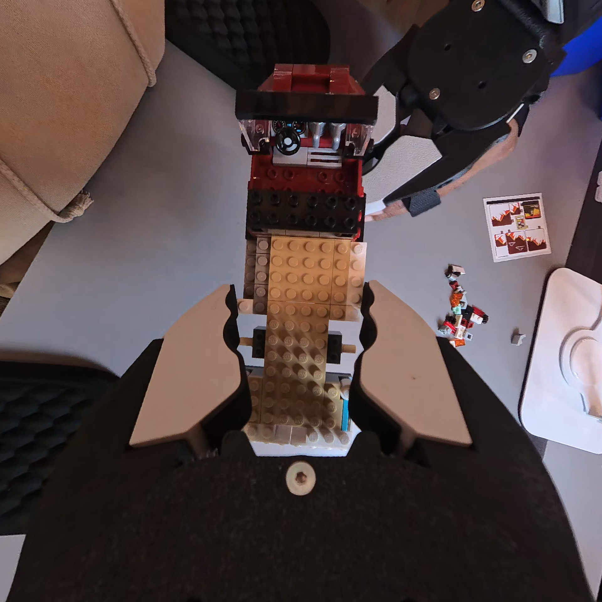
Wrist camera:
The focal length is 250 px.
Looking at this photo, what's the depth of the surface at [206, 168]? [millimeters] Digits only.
256
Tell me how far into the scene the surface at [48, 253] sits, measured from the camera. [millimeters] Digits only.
223
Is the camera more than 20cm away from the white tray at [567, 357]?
yep
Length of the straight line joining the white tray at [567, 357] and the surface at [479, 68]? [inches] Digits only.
14.9
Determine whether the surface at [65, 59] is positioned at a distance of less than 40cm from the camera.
yep
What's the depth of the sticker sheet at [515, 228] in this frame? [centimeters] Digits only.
33.5
